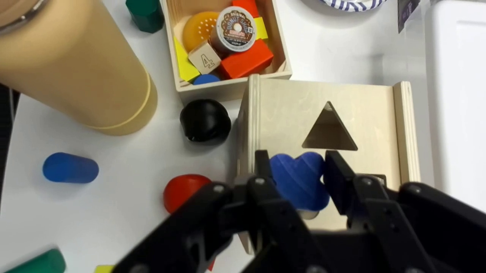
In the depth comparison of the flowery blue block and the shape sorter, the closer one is the flowery blue block.
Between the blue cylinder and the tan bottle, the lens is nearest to the tan bottle.
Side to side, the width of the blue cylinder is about 29 millimetres.
